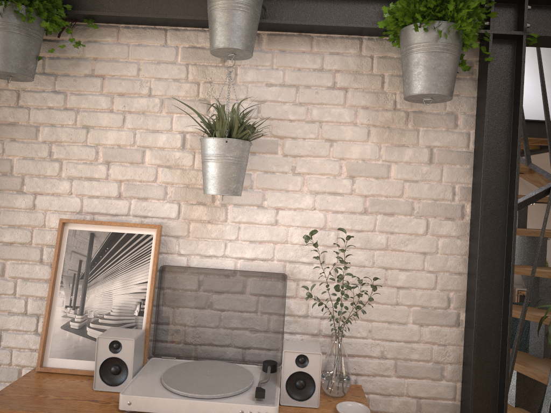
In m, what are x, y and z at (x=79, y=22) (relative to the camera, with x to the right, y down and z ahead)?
(-0.81, -0.68, 1.98)

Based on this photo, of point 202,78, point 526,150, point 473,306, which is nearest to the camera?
point 473,306

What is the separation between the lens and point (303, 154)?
1928 mm

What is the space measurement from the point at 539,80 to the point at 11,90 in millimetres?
4229

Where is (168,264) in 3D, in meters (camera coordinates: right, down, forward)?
(-0.43, 0.32, 1.94)

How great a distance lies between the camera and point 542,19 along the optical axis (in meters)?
1.86

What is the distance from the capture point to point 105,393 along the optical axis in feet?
5.41

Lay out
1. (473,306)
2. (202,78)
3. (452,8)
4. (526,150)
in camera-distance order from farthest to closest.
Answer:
(526,150), (202,78), (473,306), (452,8)

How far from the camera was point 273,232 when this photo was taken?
192cm

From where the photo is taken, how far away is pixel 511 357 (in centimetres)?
206

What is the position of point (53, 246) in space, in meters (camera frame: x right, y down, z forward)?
(-0.92, 0.25, 1.96)

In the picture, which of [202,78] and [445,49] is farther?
[202,78]

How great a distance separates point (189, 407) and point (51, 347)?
0.68 meters

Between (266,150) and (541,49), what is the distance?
124 inches

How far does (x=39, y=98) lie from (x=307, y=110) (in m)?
1.11

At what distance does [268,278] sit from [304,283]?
5.8 inches

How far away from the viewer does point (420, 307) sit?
6.22 feet

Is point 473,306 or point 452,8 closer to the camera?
point 452,8

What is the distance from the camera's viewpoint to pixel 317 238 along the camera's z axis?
6.29ft

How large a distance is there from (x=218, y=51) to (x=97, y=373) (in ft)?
4.01

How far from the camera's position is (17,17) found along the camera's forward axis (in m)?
1.72

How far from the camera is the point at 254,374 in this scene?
1759 millimetres

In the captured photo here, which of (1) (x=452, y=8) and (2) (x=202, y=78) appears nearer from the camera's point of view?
(1) (x=452, y=8)
